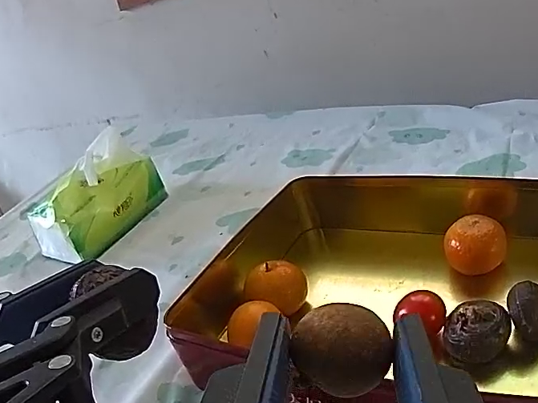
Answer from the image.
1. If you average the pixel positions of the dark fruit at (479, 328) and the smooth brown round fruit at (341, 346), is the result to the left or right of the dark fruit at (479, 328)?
left
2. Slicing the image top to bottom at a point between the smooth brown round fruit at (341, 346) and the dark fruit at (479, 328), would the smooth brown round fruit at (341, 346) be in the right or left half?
left
